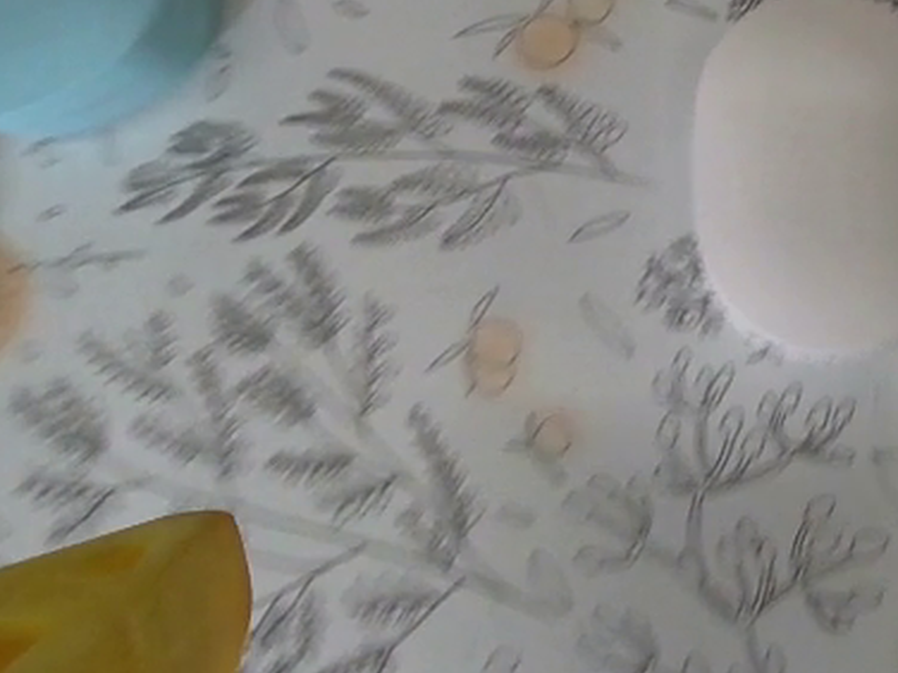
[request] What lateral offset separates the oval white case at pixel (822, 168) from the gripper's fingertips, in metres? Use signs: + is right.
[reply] 0.039
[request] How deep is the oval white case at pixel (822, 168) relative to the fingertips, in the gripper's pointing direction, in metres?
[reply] 0.064
